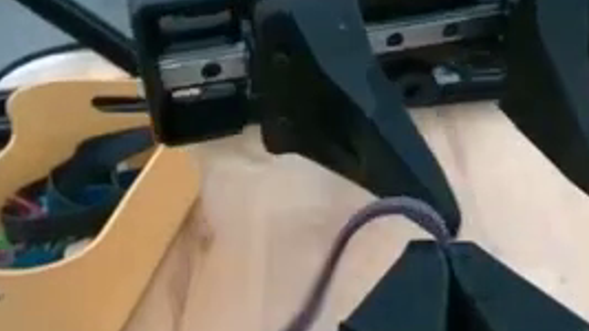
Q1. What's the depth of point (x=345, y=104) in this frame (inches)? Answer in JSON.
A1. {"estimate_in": 8}

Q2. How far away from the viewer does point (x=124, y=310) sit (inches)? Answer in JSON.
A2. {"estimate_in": 16}

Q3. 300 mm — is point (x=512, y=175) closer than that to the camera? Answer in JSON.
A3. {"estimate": false}

